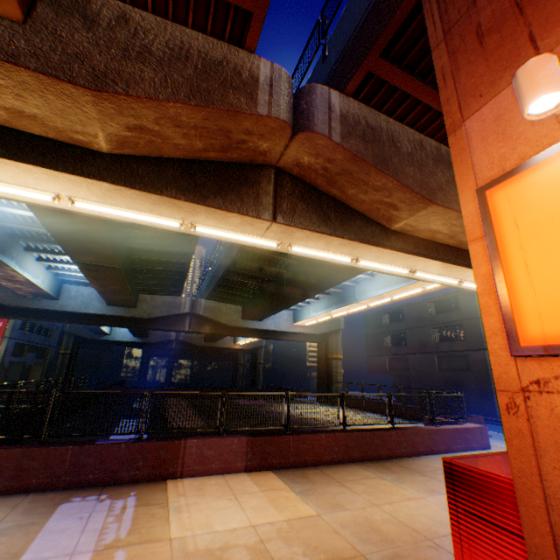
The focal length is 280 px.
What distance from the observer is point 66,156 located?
5195 millimetres

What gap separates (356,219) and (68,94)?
6351 mm

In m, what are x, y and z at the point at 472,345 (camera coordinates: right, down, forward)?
(18.60, 6.29, 27.00)

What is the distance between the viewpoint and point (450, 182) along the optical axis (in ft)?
23.6

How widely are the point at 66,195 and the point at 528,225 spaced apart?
24.6ft

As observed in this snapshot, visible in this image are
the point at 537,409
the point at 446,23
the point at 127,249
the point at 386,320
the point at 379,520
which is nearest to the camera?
the point at 537,409

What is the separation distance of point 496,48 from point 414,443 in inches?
480

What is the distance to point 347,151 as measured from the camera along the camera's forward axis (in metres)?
6.06

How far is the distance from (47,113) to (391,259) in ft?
27.5

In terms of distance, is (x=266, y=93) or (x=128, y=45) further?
(x=266, y=93)

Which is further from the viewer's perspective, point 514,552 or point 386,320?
point 386,320

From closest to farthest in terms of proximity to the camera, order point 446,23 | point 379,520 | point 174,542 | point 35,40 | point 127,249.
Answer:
1. point 446,23
2. point 35,40
3. point 174,542
4. point 379,520
5. point 127,249

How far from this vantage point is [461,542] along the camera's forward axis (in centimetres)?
286

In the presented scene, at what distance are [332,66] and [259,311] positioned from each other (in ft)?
61.0

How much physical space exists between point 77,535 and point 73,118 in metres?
7.26

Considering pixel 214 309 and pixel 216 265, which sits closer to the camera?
pixel 216 265

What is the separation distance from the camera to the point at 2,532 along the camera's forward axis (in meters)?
4.98

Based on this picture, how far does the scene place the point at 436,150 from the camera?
737 centimetres

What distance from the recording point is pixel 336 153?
20.3 ft

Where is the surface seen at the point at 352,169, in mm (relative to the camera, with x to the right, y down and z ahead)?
(1661, -2546, 6441)

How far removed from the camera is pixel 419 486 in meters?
7.80

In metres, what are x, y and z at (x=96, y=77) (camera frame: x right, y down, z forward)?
(-2.82, -3.12, 4.31)

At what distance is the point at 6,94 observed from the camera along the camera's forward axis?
4344mm
